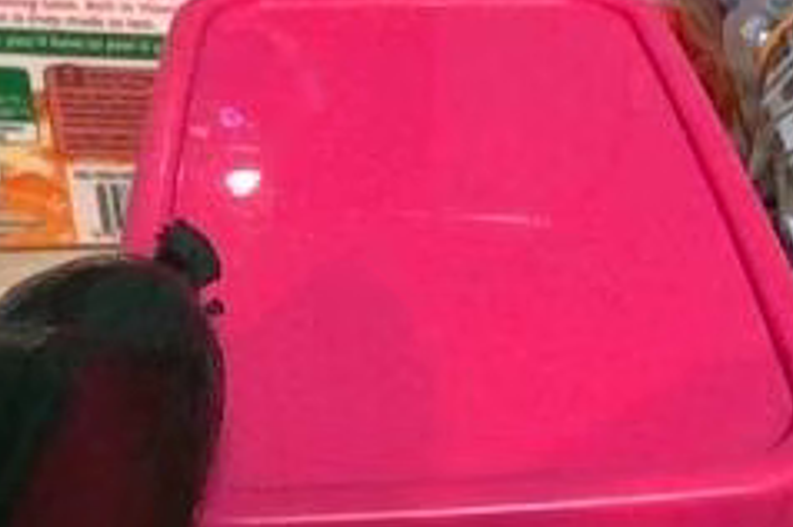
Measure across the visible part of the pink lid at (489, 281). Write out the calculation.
Real span: about 5.4 cm
Edge pixels: (221, 296), (783, 265)
Span in the image = sqrt((783 - 221)^2 + (296 - 265)^2) = 563 px
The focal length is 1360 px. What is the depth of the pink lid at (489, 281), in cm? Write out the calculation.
Distance = focal length * real span / span in the image = 1360 * 5.4 / 563 = 13.0 cm
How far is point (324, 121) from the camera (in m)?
0.15
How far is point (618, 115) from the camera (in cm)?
15.5
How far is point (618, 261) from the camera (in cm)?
13.3
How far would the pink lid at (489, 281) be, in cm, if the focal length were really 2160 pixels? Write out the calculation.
Distance = focal length * real span / span in the image = 2160 * 5.4 / 563 = 20.7 cm
